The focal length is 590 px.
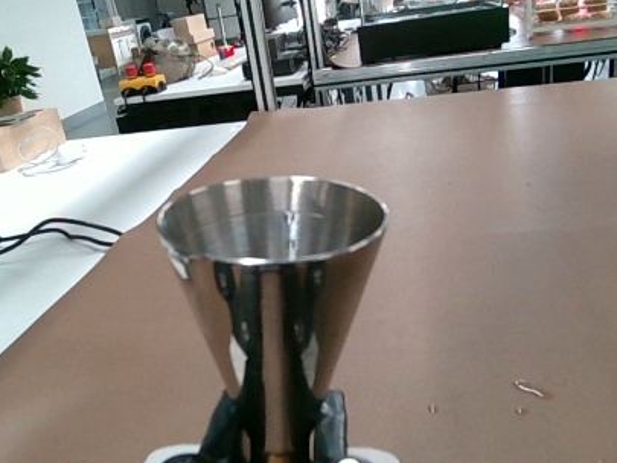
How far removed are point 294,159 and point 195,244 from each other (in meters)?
0.906

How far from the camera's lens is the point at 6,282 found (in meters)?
0.734

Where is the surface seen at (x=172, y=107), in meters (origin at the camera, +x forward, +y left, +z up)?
(2.081, 0.477, 0.438)

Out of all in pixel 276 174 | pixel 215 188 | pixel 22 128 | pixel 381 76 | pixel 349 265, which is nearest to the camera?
pixel 349 265

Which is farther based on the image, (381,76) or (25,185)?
(381,76)

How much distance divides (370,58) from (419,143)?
1.023m

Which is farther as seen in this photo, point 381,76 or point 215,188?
point 381,76

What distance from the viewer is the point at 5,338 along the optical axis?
1.969 ft

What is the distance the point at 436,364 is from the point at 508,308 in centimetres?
9.9

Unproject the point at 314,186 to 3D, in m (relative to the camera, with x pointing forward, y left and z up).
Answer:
(0.135, -0.001, 0.010)

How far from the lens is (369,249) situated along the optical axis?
0.108 m

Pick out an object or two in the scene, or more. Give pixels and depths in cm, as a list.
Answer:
- jigger (273, 267): 10.0 cm

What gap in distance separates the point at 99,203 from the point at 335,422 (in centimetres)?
90.8

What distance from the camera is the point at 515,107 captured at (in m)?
1.144

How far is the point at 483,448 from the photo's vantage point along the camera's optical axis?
366 mm

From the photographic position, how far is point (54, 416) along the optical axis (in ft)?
1.501

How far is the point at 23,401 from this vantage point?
0.480 m

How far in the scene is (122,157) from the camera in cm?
125.1
